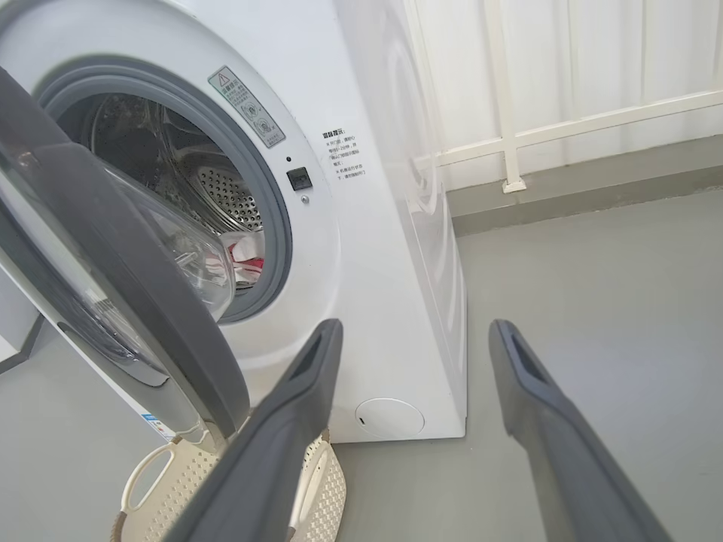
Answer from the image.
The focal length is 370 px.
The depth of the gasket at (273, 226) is 16.1 inches.
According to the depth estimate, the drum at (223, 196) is 28.6 inches from the camera.
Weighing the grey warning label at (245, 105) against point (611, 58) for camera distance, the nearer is the grey warning label at (245, 105).
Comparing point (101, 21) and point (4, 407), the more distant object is point (4, 407).
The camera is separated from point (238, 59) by 12.7 inches.
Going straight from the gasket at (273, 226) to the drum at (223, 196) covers 14.6 inches.
